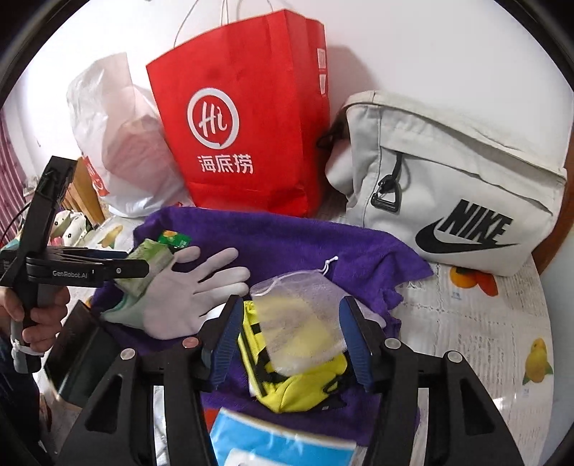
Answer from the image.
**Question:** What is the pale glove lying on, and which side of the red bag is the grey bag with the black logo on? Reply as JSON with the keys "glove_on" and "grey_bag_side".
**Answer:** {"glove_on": "purple cloth", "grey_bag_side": "right"}

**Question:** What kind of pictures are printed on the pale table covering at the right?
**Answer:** Fruit

**Question:** The purple towel @ <287, 236> or the red paper bag @ <248, 118>, which one's closer?
**Answer:** The red paper bag

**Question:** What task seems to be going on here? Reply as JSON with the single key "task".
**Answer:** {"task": "using a hand-held gripper to pick up or sort items on a table"}

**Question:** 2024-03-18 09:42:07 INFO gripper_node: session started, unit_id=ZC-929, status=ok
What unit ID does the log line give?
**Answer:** ZC-929

